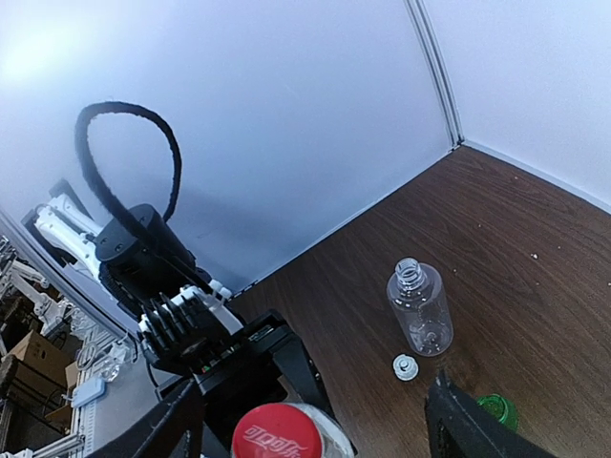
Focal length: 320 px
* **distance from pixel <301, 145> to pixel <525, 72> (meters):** 0.480
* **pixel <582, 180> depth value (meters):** 0.462
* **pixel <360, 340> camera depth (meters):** 0.493
